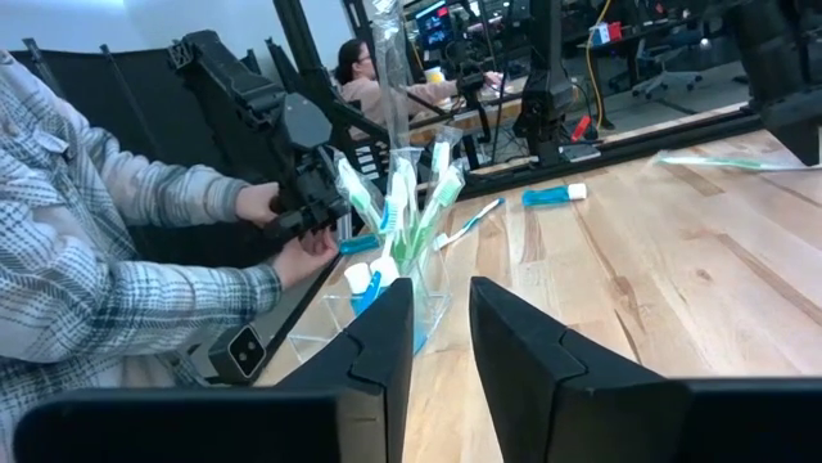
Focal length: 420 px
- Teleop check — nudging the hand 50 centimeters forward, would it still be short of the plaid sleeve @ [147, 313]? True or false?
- False
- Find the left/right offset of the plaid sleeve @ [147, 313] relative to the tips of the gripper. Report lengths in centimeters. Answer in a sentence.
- That's 24.8 centimeters to the left.
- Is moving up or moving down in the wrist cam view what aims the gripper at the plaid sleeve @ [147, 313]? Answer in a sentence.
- I'd say down.
